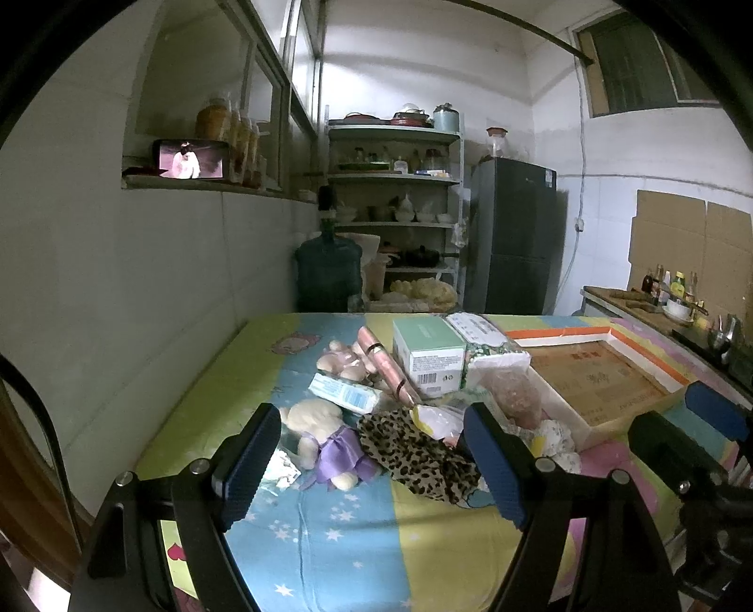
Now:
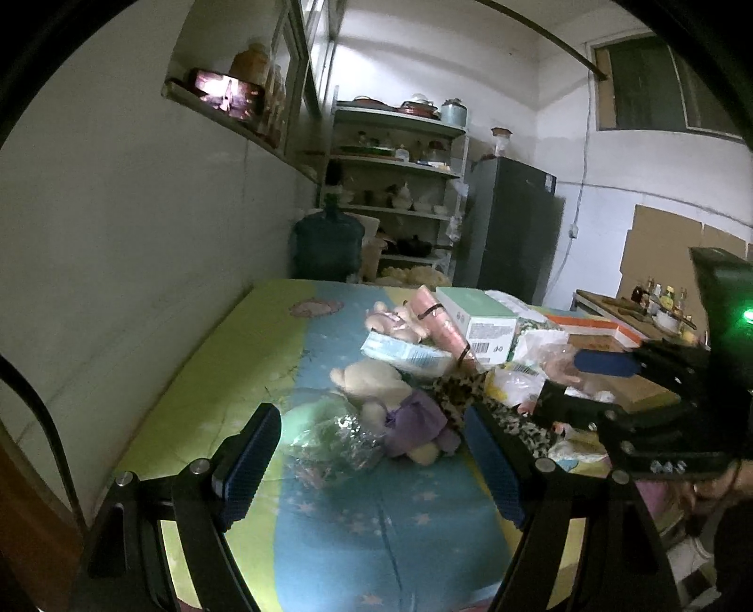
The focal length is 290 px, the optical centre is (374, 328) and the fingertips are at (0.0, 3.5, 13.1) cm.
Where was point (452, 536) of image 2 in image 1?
[356, 551]
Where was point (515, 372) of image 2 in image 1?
[441, 408]
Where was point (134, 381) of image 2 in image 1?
[137, 420]
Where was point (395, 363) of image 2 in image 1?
[335, 401]
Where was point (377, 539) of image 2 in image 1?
[293, 545]
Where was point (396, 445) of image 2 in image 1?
[322, 473]
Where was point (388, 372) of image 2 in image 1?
[324, 410]
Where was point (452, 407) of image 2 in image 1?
[369, 443]
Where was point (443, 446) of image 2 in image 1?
[360, 476]
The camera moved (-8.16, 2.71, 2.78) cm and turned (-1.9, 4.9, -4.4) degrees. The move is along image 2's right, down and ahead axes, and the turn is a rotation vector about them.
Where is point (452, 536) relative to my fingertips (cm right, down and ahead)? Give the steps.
Same point in image 1: (356, 551)
Lens distortion: too large to triangulate
Depth by eye ≈ 12.9 cm
Right of the camera ≈ 4.4 cm
Down from the camera ≈ 11.8 cm
From the fingertips = (right, down, depth) − fingertips = (4.4, 11.8, 12.9) − (0.0, 3.5, 13.1) = (4.4, 8.3, -0.2) cm
Between the fingers? no
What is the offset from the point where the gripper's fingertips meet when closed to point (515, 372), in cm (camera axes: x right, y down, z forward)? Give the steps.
Same point in image 1: (441, 408)
Lens distortion: too large to triangulate
Depth by eye ≈ 20.6 cm
Right of the camera ≈ 11.0 cm
Down from the camera ≈ 3.4 cm
From the fingertips = (right, down, depth) − fingertips = (11.0, 3.4, 20.6) − (0.0, 3.5, 13.1) = (11.0, -0.1, 7.5) cm
Between the fingers? no
